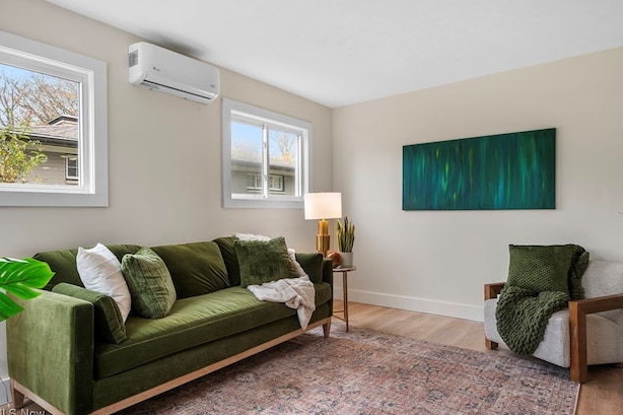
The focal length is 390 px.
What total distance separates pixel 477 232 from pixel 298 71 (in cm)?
242

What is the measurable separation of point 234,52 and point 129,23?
839mm

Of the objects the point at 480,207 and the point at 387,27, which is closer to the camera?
the point at 387,27

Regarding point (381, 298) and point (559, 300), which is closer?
point (559, 300)

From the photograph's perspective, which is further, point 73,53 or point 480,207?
point 480,207

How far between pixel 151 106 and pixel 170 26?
0.62 m

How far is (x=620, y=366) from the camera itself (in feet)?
9.10

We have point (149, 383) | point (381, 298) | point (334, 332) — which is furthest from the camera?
point (381, 298)

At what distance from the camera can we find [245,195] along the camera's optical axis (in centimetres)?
411

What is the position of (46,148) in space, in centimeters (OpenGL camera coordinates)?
(-179, 40, -266)

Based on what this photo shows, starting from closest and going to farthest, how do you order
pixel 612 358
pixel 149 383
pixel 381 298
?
pixel 149 383, pixel 612 358, pixel 381 298

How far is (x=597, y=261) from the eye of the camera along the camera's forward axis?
316 centimetres

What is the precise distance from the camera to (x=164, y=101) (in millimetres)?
3246

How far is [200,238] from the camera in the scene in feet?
11.6

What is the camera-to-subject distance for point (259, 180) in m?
4.31

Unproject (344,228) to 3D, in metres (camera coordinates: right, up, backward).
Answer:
(0.35, -0.23, -4.15)

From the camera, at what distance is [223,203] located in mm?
3737

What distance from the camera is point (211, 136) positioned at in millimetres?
3652

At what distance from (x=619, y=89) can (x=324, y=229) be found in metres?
2.83

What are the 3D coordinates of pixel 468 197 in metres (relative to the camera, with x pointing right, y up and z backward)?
(1.61, 0.10, -4.04)

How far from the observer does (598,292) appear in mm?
2940

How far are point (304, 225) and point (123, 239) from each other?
227 centimetres

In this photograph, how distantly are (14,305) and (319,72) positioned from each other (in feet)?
10.1
